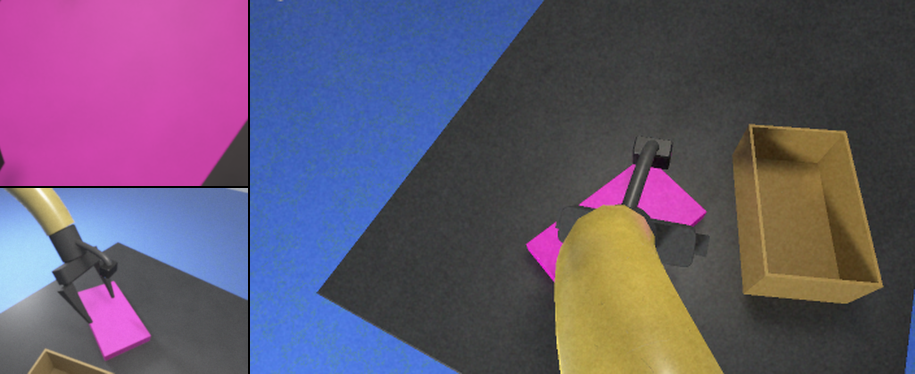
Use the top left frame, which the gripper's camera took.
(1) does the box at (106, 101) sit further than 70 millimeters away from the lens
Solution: Yes
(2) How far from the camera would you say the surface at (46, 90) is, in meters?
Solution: About 0.159 meters
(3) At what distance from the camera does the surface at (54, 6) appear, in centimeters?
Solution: About 16.0 centimeters
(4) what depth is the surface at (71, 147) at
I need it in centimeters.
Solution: About 15.8 centimeters
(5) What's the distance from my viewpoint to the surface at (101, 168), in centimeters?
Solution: About 15.8 centimeters
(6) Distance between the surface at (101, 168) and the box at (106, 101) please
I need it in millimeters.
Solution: About 31 millimeters
